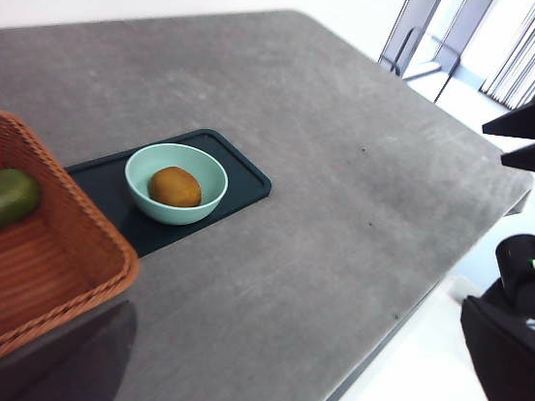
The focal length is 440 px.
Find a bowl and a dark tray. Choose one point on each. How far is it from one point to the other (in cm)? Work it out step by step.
Bowl: at (152, 158), depth ≈ 57.1 cm
Dark tray: at (101, 177), depth ≈ 57.5 cm
Difference across the image ≈ 7.2 cm
Depth difference = 57.5 − 57.1 = 0.4 cm
Straight-line distance = √(difference across the image² + depth difference²) = √(7.2² + 0.4²) = 7.2 cm
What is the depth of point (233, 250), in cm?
56.0
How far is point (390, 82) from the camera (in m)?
1.083
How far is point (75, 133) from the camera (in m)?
0.617
